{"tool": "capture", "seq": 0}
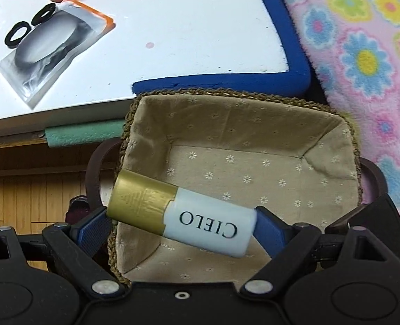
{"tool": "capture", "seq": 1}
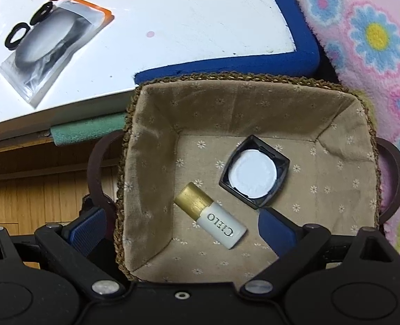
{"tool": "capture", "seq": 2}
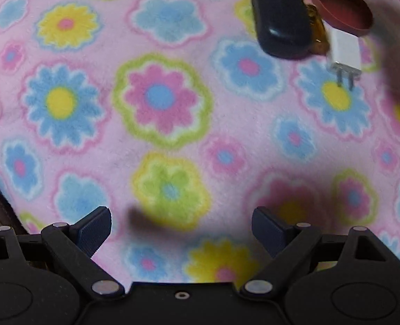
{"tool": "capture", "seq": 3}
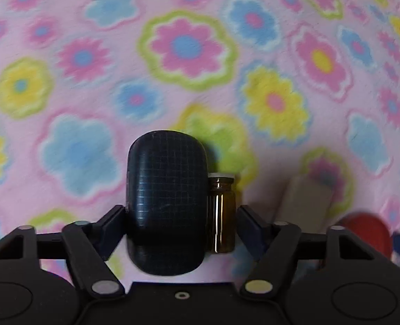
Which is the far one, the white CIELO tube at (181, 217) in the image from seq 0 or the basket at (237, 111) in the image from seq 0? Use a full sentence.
Depth comparison of the white CIELO tube at (181, 217) in the image from seq 0 and the basket at (237, 111) in the image from seq 0: the farther is the basket.
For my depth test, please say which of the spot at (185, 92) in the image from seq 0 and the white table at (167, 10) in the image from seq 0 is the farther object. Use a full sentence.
Of the pair the spot at (185, 92) in the image from seq 0 and the white table at (167, 10) in the image from seq 0, the one farther out is the white table at (167, 10) in the image from seq 0.
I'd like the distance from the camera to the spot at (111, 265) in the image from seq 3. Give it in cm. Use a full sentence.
The range from the camera to the spot at (111, 265) in the image from seq 3 is 16.1 cm.
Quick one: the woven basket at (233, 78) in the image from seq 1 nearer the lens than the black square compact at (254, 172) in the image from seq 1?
Yes.
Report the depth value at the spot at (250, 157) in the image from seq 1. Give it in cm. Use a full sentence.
The camera sees the spot at (250, 157) in the image from seq 1 at a depth of 29.0 cm.
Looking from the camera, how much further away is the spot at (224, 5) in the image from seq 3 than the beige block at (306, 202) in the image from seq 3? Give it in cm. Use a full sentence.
How much farther the spot at (224, 5) in the image from seq 3 is than the beige block at (306, 202) in the image from seq 3 from the camera: 2.7 cm.
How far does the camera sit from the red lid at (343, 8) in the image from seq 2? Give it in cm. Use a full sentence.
Relative to the camera, the red lid at (343, 8) in the image from seq 2 sits at a depth of 21.6 cm.
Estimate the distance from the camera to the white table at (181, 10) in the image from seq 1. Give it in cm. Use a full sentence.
The scene depth at the white table at (181, 10) in the image from seq 1 is 29.0 cm.
